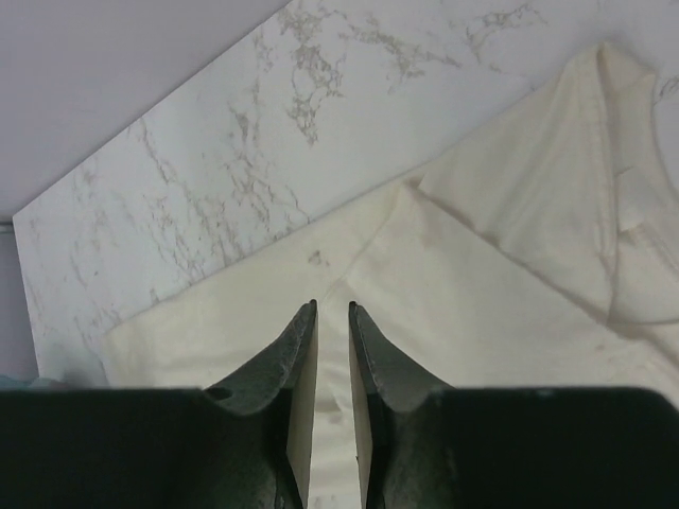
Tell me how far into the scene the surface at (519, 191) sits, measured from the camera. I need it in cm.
28.7 centimeters
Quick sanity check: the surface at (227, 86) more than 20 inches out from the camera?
no
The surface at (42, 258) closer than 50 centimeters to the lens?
no
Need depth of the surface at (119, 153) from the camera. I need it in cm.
57.0 centimeters
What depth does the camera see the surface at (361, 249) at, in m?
0.361 meters
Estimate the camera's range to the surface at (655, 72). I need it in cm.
24.1 centimeters
